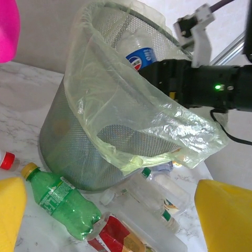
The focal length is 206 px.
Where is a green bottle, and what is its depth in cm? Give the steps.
Location: (62, 201)
Opposite edges: (25, 166), (92, 228)
Size in the image = √((92 − 25)² + (228 − 166)²) = 91 px
Real size ≈ 15.9 cm
Distance = focal length × real size ÷ size in the image = 206 × 15.9 ÷ 91 = 36.0 cm
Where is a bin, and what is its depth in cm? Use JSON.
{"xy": [99, 132], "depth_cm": 27.4}
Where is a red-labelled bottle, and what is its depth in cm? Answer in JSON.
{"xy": [117, 239], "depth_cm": 34.7}
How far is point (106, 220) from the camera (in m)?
0.360
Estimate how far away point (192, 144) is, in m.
0.235
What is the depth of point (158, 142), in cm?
26.3
